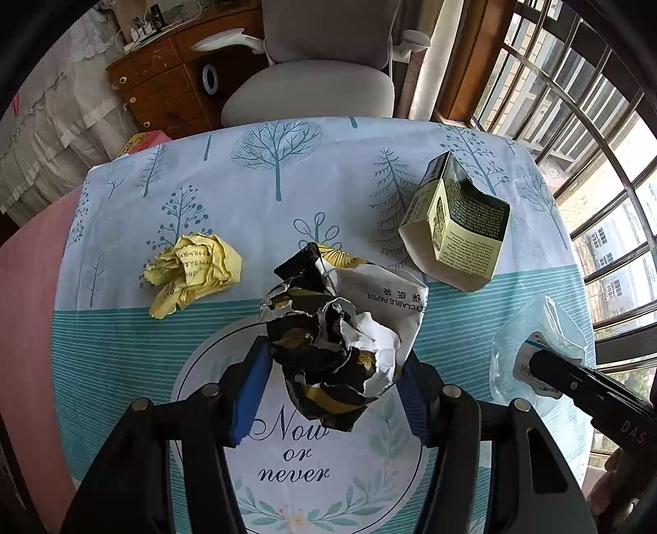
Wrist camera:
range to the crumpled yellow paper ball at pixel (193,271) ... 14.9 centimeters.
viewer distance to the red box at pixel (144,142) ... 75.9 centimeters.
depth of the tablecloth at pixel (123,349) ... 16.9 centimeters.
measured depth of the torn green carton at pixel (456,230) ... 18.1 centimeters.
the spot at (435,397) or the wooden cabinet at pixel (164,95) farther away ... The wooden cabinet at pixel (164,95).
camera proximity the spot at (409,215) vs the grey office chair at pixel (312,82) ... The spot at (409,215).
